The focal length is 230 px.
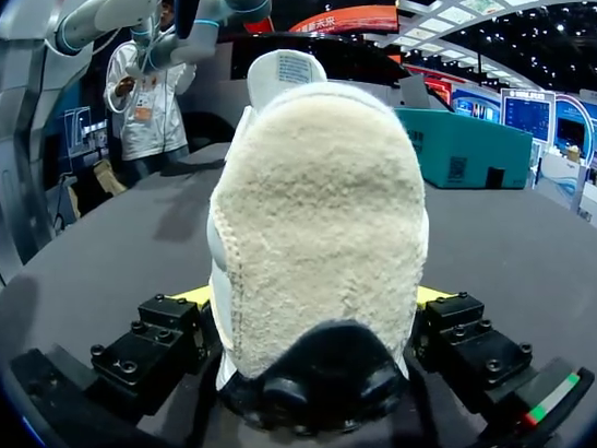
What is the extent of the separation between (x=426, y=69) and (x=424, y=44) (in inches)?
26.32

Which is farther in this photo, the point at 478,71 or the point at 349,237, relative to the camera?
the point at 478,71

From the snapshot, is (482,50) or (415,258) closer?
(415,258)

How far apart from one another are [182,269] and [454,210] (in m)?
0.338

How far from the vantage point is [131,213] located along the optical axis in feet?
0.921

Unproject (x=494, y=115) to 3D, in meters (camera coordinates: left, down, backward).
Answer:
(-5.193, -2.743, -3.944)

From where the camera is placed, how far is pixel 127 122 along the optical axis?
811mm

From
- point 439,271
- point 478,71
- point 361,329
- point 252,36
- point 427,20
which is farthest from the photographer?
point 478,71

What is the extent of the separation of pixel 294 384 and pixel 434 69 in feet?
20.189

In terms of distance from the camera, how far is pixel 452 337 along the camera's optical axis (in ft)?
0.185

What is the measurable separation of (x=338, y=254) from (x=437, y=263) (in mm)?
170

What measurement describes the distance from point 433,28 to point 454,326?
6461 mm

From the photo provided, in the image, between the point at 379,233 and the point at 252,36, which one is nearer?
the point at 379,233

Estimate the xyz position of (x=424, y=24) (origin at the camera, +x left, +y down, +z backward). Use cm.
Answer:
(-292.4, -463.6, -329.8)

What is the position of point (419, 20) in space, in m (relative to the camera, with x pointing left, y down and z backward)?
(-2.807, -4.722, -3.256)

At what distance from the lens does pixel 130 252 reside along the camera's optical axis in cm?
19.5

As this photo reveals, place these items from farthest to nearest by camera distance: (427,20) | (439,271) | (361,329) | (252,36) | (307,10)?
(427,20) → (307,10) → (252,36) → (439,271) → (361,329)

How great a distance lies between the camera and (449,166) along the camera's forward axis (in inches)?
13.25

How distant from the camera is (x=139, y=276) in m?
0.165

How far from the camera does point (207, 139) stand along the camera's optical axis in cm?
237.6

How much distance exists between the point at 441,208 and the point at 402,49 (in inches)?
216.64

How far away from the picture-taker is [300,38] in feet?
6.489

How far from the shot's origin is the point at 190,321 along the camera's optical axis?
7.2 cm
